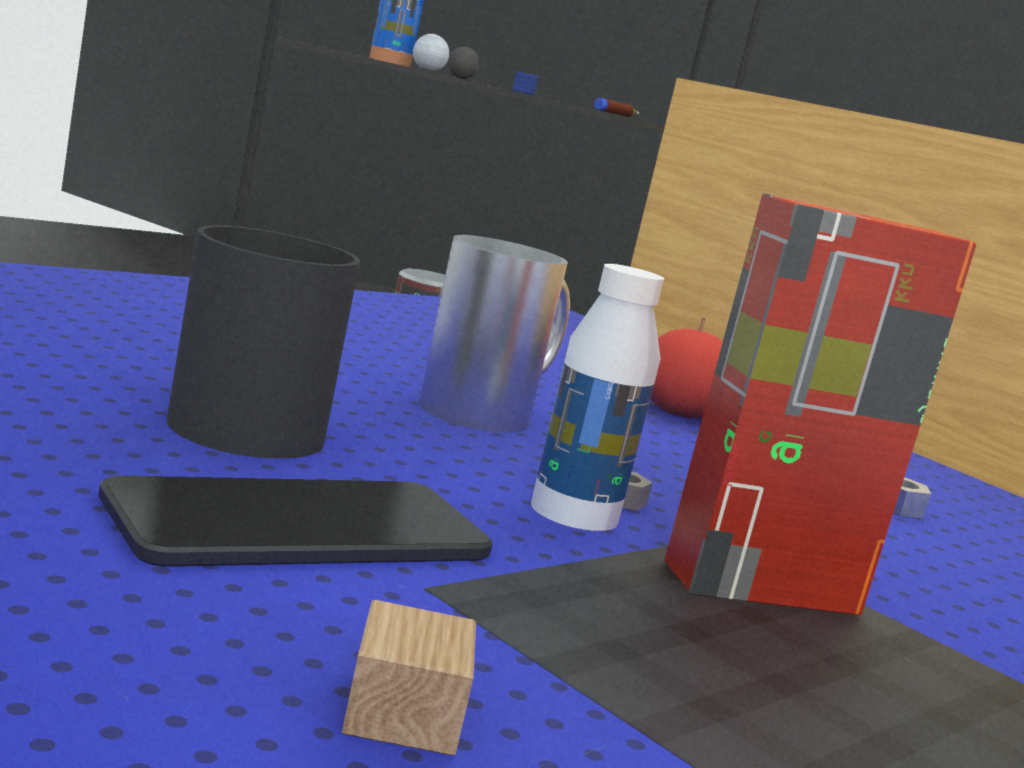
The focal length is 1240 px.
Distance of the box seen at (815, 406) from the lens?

550 millimetres

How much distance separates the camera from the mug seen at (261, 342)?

599 millimetres

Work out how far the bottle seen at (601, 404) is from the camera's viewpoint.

604 millimetres

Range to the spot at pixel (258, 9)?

4802 millimetres

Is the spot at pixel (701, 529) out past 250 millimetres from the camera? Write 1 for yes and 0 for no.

1

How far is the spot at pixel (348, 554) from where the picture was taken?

510 millimetres

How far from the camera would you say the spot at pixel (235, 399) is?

605 millimetres

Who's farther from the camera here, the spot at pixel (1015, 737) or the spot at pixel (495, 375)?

the spot at pixel (495, 375)

